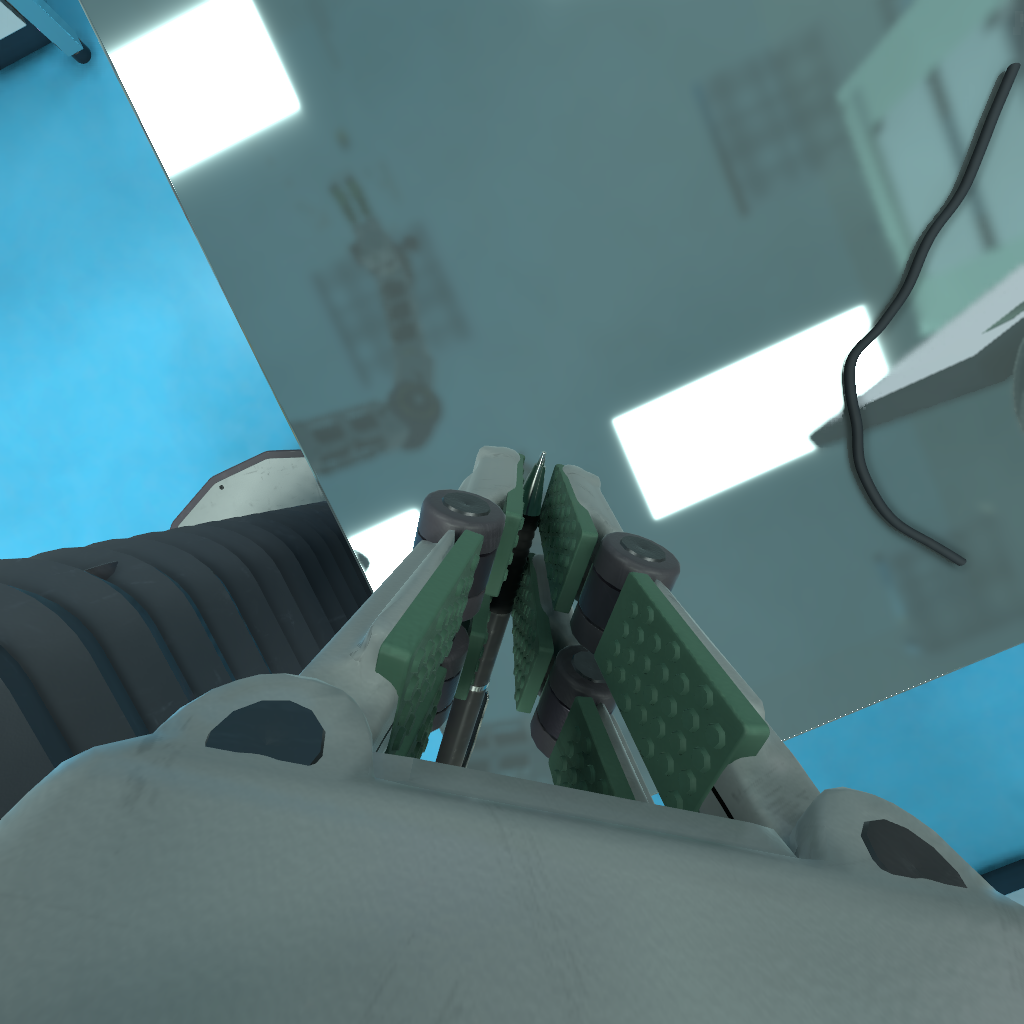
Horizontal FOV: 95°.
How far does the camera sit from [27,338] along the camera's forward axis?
3.601 feet

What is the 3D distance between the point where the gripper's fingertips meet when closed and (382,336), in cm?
24.0

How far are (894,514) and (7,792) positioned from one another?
50.1cm

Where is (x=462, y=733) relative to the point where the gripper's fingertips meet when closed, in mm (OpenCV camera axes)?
(-19, 65, 36)

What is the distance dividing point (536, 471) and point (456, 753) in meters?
0.109

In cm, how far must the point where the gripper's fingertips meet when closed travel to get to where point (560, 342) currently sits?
22.3

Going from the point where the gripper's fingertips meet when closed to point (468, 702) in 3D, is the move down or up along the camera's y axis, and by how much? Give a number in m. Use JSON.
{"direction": "down", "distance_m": 0.051}

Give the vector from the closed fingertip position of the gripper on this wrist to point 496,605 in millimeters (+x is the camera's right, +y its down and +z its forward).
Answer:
(-6, 15, 15)

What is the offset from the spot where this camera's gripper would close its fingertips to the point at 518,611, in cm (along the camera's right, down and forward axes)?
(0.0, 1.6, 1.0)

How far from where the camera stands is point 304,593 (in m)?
0.482

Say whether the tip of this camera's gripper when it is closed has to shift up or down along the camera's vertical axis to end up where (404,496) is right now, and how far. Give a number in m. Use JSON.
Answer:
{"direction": "up", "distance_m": 0.024}

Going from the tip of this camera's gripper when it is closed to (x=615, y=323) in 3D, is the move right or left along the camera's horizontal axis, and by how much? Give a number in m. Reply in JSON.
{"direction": "right", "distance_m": 0.067}

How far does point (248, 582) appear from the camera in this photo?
0.403 m

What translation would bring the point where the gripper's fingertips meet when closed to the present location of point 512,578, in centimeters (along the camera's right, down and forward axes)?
(-0.1, 0.7, 1.2)

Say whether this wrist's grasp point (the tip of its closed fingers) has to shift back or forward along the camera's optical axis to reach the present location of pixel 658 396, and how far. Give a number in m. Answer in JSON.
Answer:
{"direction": "forward", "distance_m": 0.184}

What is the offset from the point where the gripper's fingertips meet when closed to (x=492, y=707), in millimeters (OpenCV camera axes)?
(-16, 127, 207)

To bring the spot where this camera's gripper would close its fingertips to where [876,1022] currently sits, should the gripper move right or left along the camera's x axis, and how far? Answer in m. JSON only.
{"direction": "right", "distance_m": 0.020}

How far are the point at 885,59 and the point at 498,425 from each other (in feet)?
1.082

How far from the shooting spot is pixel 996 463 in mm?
314

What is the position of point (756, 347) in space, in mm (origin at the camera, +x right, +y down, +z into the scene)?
(162, -109, 308)
